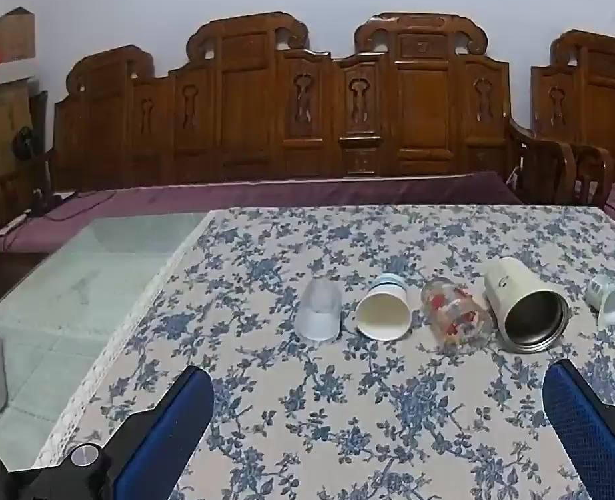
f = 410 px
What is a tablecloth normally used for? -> It is used to cover and protect a table or make it look nicer.
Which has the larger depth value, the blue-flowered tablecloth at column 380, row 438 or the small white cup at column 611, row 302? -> the small white cup
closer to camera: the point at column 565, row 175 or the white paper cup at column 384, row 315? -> the white paper cup at column 384, row 315
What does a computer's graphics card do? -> It renders images for display.
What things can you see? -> I can see several cups lying on a flowered tablecloth, carved wooden seating behind it, and two gripper fingers.
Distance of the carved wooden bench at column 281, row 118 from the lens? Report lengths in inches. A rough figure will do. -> ~62 inches
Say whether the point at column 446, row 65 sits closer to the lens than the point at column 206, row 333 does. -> no
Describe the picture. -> A robot gripper faces a cloth-covered table with a row of cups lying on their sides, in front of carved wooden seating.
